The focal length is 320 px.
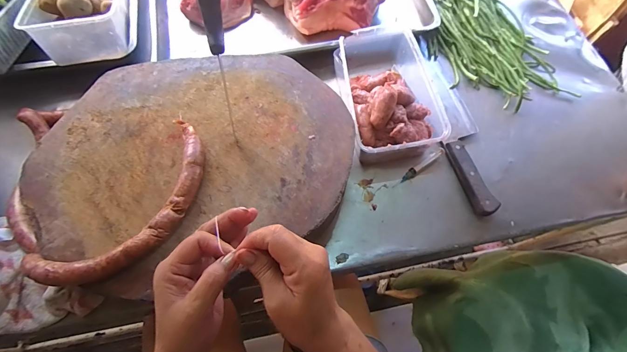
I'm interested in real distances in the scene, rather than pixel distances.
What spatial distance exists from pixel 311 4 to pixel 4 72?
1.930 feet

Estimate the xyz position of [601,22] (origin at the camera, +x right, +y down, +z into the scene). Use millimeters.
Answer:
(1063, -566, 1195)

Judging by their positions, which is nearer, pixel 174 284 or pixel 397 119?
pixel 174 284

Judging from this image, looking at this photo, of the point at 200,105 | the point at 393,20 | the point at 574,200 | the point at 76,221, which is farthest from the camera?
the point at 393,20

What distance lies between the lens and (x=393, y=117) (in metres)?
0.521

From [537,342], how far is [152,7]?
39.96 inches

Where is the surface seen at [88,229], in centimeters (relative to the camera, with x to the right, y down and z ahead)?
(-30.2, 7.2, 42.1)

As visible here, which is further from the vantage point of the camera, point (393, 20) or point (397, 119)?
point (393, 20)

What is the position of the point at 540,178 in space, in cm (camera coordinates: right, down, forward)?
(40.9, 0.5, 57.9)

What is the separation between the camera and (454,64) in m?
0.661

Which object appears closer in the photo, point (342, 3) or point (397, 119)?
point (397, 119)

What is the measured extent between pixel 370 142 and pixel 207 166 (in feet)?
0.850

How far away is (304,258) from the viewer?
0.263 meters

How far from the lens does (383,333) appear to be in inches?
42.10

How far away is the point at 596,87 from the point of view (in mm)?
657

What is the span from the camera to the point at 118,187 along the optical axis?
44.7 cm

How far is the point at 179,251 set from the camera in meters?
0.279

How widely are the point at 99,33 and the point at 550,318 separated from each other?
0.986 m

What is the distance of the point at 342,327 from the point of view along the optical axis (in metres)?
0.289

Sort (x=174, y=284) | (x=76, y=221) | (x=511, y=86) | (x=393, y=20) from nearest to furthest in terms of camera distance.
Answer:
1. (x=174, y=284)
2. (x=76, y=221)
3. (x=511, y=86)
4. (x=393, y=20)

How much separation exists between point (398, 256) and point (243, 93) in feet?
1.208

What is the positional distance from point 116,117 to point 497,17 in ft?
2.527

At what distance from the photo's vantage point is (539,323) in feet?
1.994
